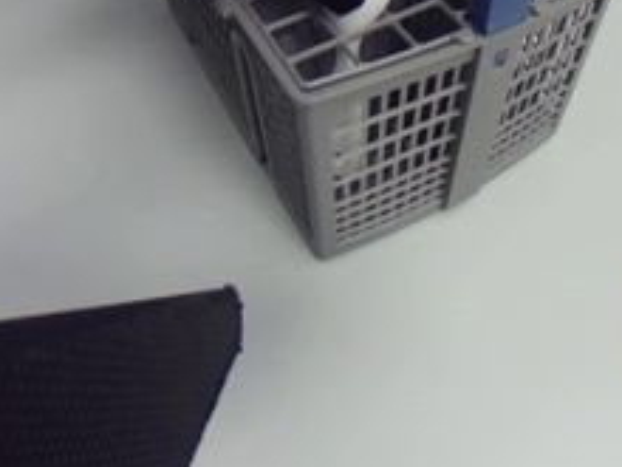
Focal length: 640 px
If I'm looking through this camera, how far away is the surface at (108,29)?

38.1 cm, roughly.

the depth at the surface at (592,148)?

I'd estimate 31.5 cm.

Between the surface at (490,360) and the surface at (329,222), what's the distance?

About 9.1 cm, straight-line.

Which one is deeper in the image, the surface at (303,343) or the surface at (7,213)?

The farther one is the surface at (7,213).

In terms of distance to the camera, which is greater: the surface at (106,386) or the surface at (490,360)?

The surface at (490,360) is farther.

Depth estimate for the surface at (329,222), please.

Estimated at 26.5 cm.

